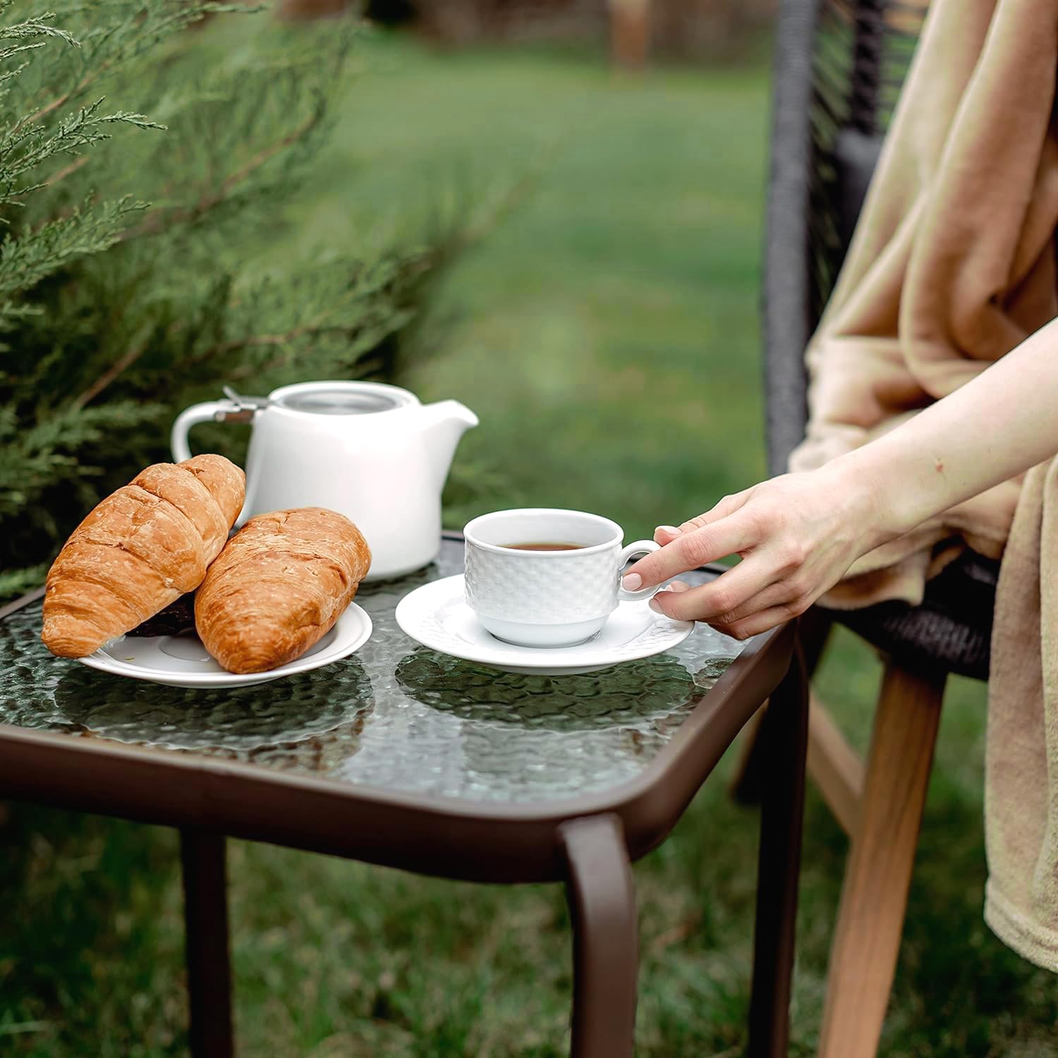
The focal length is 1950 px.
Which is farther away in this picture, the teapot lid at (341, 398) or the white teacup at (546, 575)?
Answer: The teapot lid
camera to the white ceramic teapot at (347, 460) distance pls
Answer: Roughly 1.163 m
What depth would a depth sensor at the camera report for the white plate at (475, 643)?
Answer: Roughly 1.056 m
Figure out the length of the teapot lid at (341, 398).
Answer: Roughly 0.092 m
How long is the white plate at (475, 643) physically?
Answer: Roughly 0.155 m
